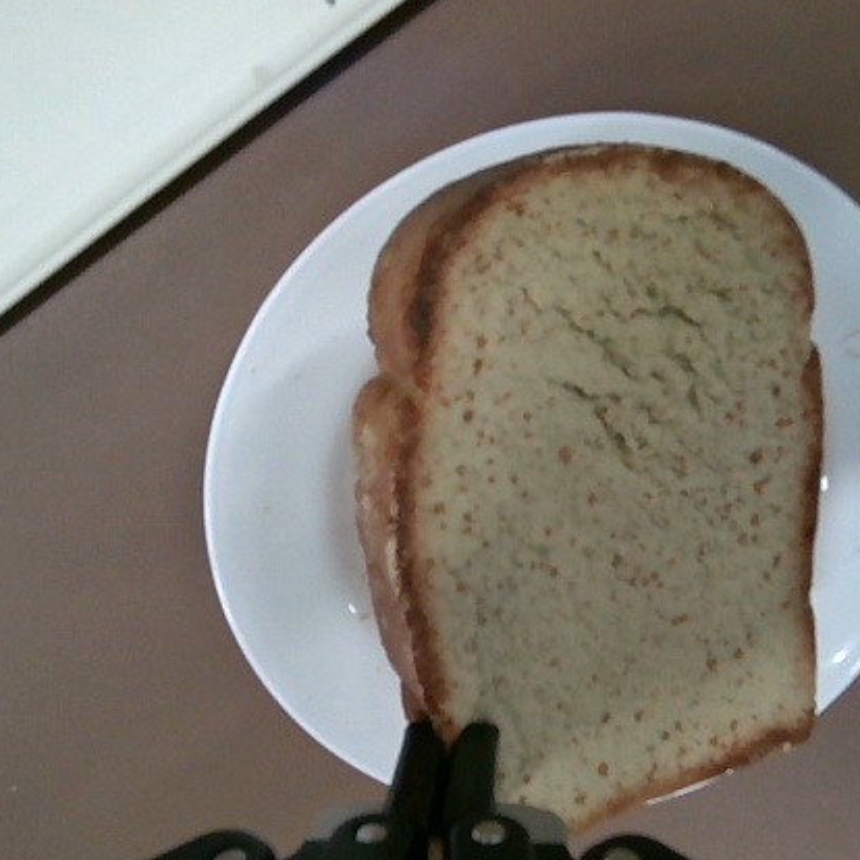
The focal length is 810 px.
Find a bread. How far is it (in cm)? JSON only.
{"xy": [588, 416], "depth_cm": 14.3}
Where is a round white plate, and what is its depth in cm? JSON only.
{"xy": [287, 570], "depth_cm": 23.6}
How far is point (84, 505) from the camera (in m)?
0.249
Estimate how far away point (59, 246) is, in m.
0.220
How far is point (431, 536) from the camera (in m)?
0.136
